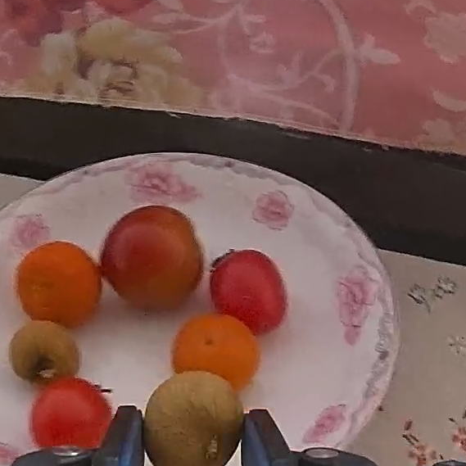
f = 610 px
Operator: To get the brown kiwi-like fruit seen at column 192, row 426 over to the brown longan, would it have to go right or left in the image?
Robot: left
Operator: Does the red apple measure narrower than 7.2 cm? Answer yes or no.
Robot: yes
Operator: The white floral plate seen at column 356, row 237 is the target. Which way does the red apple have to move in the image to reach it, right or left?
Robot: right
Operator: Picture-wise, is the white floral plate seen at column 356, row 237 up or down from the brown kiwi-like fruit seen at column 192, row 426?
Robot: up
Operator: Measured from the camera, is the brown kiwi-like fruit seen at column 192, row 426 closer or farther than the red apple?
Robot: closer
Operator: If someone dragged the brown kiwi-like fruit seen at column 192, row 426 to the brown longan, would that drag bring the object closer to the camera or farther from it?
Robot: farther
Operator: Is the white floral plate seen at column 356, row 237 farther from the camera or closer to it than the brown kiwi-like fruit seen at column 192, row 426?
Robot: farther
